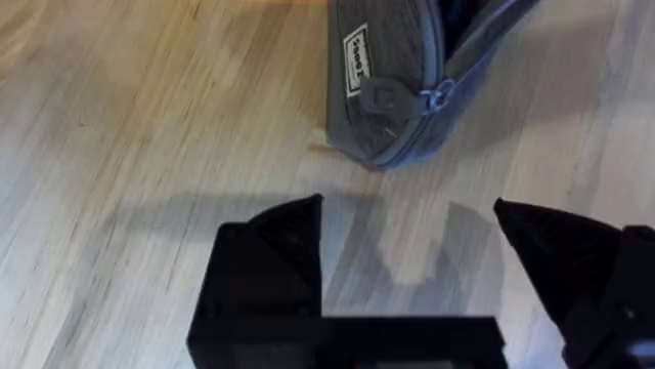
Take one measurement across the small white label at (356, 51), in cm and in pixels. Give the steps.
Real size ≈ 3.6 cm
Endpoints: (355, 29), (359, 91)
Size in the image = √((359 − 355)² + (91 − 29)²) = 62 px
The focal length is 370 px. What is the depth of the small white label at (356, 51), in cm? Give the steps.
Depth = focal length × real size ÷ size in the image = 370 × 3.6 ÷ 62 = 21.5 cm
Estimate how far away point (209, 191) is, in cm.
23.5
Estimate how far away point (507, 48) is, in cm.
27.3
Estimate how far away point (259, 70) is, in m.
0.247
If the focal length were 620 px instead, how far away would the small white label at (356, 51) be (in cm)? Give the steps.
Depth = focal length × real size ÷ size in the image = 620 × 3.6 ÷ 62 = 36.0 cm
